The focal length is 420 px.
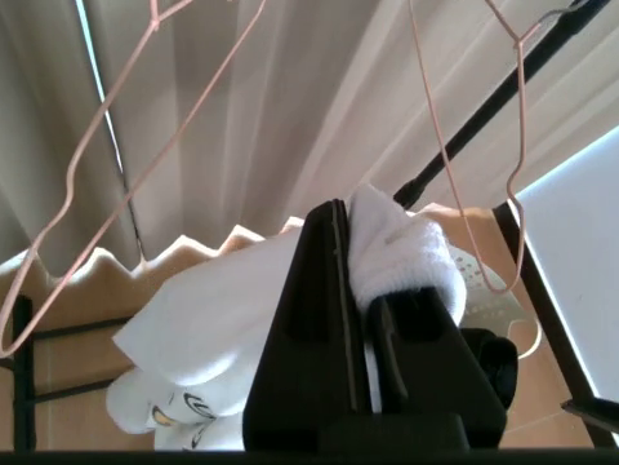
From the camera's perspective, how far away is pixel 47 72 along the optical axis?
61.2 cm

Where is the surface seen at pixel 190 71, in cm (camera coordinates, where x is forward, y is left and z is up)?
(70.6, 19.9, 26.9)

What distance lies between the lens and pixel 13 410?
3.518ft

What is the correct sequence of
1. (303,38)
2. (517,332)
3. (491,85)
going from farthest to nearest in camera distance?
(517,332)
(491,85)
(303,38)

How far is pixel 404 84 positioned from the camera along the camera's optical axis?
869 millimetres

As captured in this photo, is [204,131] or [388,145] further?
[388,145]

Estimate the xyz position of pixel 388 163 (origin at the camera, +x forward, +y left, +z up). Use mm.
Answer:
(1143, -214, 188)

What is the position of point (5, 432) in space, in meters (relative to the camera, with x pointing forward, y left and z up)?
(1.053, 0.757, -0.498)

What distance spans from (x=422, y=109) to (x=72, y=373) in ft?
3.71

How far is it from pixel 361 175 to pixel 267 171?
0.26 meters

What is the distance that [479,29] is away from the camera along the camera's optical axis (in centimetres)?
75.6

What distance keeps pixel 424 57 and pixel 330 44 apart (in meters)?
0.20

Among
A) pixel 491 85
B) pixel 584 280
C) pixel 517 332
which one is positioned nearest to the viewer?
pixel 491 85

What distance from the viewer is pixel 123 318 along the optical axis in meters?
1.24

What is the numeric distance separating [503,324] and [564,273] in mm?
486

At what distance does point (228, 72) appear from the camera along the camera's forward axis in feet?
2.34

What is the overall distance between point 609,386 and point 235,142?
4.877 ft

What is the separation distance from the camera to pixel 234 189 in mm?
1092

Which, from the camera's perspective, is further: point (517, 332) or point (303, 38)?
point (517, 332)

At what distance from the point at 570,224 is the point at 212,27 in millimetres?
1411

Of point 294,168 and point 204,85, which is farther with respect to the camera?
point 294,168

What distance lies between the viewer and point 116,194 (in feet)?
2.98

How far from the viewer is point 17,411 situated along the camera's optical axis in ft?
3.49
